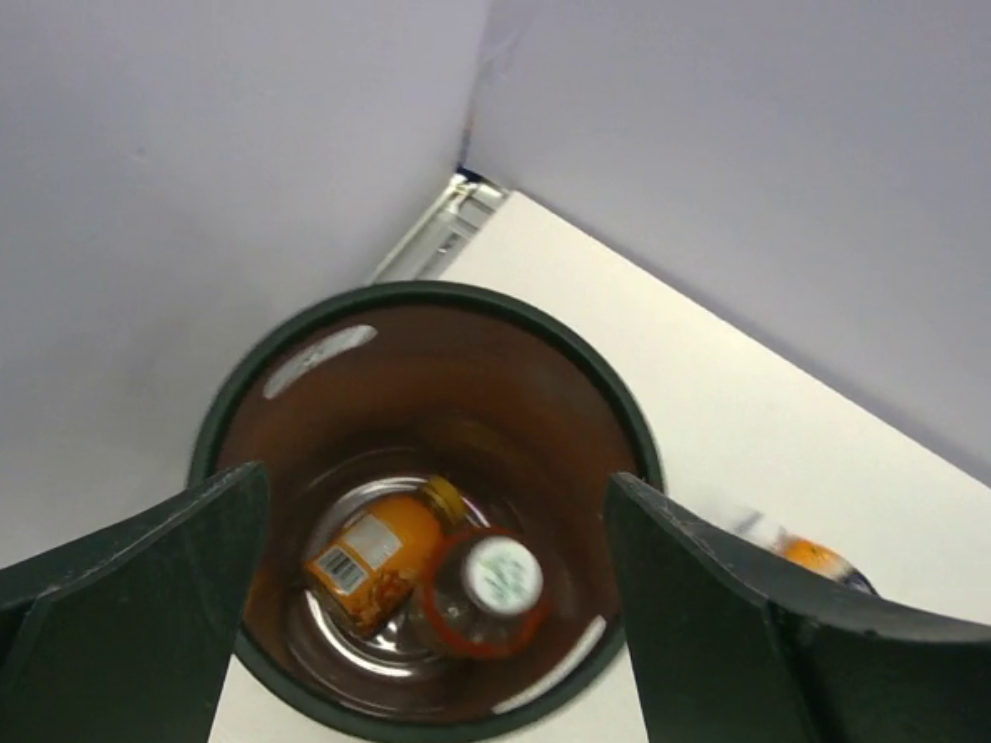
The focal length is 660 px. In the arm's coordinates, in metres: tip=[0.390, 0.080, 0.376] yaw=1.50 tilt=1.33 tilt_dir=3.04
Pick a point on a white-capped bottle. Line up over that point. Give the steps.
White-capped bottle: pixel (489, 581)
Where the gripper would land: (381, 641)
Error right in the image ≈ 0.037 m
Error up in the image ≈ 0.004 m
Image right, in the arm's axes = (cos(yaw), sin(yaw)) = (cos(1.50), sin(1.50)) = (0.071, 0.997)
Image up, in the arm's axes = (-sin(yaw), cos(yaw)) = (-0.997, 0.071)
Move = error right × image right + error up × image up = 0.037 × (0.071, 0.997) + 0.004 × (-0.997, 0.071) = (-0.001, 0.037) m
Goal = tip + move = (0.390, 0.080) + (-0.001, 0.037) = (0.389, 0.117) m
Length of the move = √((-0.001)² + 0.037²) = 0.037 m
Already lined up (within 0.02 m)? 0.037 ≥ 0.02, so no
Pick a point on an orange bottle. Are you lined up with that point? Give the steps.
Orange bottle: pixel (366, 560)
Where the gripper would land: (381, 641)
Error right in the image ≈ -0.015 m
Error up in the image ≈ 0.042 m
Image right, in the arm's axes = (cos(yaw), sin(yaw)) = (cos(1.50), sin(1.50)) = (0.071, 0.997)
Image up, in the arm's axes = (-sin(yaw), cos(yaw)) = (-0.997, 0.071)
Move = error right × image right + error up × image up = -0.015 × (0.071, 0.997) + 0.042 × (-0.997, 0.071) = (-0.043, -0.012) m
Goal = tip + move = (0.390, 0.080) + (-0.043, -0.012) = (0.347, 0.068) m
Length of the move = √((-0.043)² + (-0.012)²) = 0.045 m
Lined up (within 0.02 m)? 0.045 ≥ 0.02, so no
